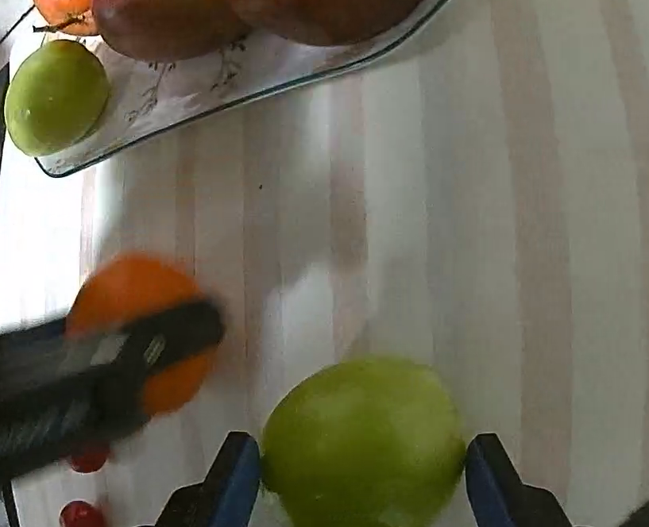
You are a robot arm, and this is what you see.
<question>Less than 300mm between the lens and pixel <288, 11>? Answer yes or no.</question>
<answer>Yes.</answer>
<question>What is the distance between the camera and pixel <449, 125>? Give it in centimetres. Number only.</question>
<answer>15</answer>
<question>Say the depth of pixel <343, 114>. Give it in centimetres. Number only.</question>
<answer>17</answer>
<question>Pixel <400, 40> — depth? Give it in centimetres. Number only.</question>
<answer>14</answer>
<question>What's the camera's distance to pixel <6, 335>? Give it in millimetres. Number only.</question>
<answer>166</answer>
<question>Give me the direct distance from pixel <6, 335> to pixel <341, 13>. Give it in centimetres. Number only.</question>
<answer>17</answer>
